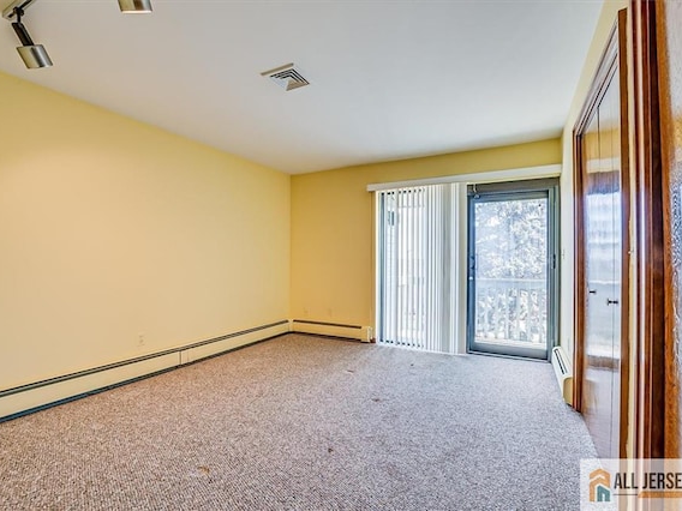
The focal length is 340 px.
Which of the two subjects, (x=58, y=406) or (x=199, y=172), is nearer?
(x=58, y=406)

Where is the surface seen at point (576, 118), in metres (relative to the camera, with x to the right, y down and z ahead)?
(1.73, -1.01, 2.46)

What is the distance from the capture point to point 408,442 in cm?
209

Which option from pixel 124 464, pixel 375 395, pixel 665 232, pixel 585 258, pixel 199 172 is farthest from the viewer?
pixel 199 172

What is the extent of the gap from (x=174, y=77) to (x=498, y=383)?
3594 millimetres

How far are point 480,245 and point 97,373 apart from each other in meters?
4.06

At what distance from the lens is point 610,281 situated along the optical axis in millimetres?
1710

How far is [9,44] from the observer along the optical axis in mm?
2100

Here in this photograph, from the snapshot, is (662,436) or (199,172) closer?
(662,436)

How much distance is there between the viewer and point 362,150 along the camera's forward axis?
403 cm

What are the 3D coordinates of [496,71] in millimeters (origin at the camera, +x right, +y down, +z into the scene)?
(1059, -1252, 2300)

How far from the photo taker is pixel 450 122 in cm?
317

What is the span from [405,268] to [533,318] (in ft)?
5.18

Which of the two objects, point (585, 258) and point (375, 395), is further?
point (375, 395)

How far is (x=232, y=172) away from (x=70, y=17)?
2.40 meters

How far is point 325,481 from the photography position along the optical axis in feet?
5.66

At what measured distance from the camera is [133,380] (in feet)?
10.4

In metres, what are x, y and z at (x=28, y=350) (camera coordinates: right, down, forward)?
(-2.26, 0.69, 2.53)

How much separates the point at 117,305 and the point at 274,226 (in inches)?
89.5

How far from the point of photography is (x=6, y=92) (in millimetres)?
2433

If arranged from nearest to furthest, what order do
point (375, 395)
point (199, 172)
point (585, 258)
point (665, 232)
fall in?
1. point (665, 232)
2. point (585, 258)
3. point (375, 395)
4. point (199, 172)

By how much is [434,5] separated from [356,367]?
3049mm

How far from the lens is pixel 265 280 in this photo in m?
4.75
